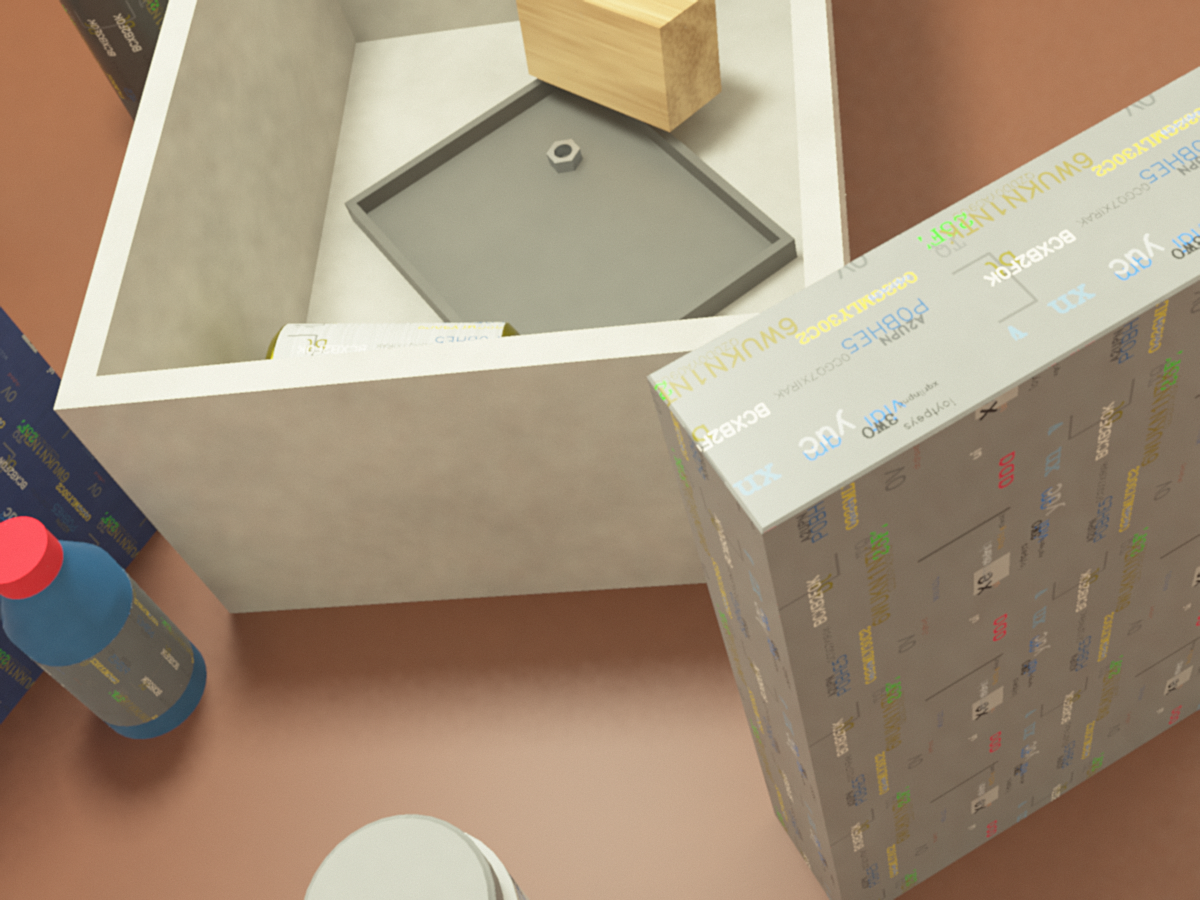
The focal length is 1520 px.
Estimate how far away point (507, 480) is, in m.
0.610
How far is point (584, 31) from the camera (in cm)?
79.3
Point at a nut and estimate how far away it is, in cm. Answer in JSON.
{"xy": [562, 151], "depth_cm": 82.9}
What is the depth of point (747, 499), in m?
0.340
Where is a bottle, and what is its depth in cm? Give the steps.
Location: (96, 631)
Edges: (48, 672), (131, 578)
Size in pixels = √((131 - 48)² + (672 - 578)²) = 125 px
Actual size ≈ 5.0 cm
Distance from the camera = focal length · actual size / size in pixels = 1520 · 5.0 / 125 = 60.8 cm
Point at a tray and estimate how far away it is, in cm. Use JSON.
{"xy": [568, 228], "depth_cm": 80.2}
